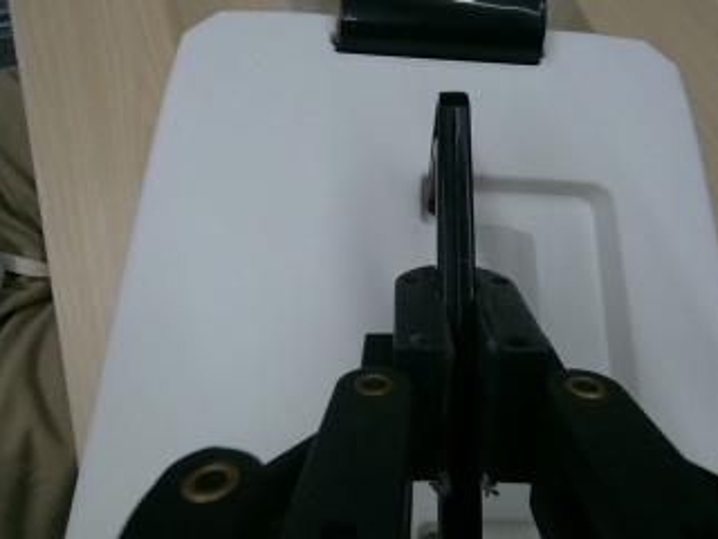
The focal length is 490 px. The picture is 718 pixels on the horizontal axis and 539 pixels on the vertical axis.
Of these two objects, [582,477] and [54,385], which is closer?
[582,477]

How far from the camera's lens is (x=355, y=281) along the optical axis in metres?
0.12

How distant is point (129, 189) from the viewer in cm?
30.4

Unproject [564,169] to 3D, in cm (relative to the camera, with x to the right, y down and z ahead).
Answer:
(6.1, -3.0, 13.9)

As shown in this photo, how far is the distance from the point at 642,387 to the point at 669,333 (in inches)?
0.65

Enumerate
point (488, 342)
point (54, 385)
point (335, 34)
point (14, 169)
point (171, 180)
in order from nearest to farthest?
point (488, 342) → point (171, 180) → point (335, 34) → point (54, 385) → point (14, 169)

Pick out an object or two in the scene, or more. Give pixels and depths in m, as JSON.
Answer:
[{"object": "black handle", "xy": [454, 169], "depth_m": 0.101}]

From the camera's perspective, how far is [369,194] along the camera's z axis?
0.437 feet

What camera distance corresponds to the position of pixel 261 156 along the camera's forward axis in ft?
0.45

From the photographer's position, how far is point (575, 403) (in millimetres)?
63

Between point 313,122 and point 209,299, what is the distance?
0.197ft

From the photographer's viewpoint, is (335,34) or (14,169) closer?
(335,34)

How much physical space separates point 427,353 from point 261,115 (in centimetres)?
9.8

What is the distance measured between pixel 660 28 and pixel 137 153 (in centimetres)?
39.4

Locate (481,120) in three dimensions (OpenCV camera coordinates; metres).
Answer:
(0.037, -0.046, 0.146)

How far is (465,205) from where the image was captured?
0.10 m

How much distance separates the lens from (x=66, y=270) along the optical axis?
0.29m

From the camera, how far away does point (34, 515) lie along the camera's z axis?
31.6 centimetres
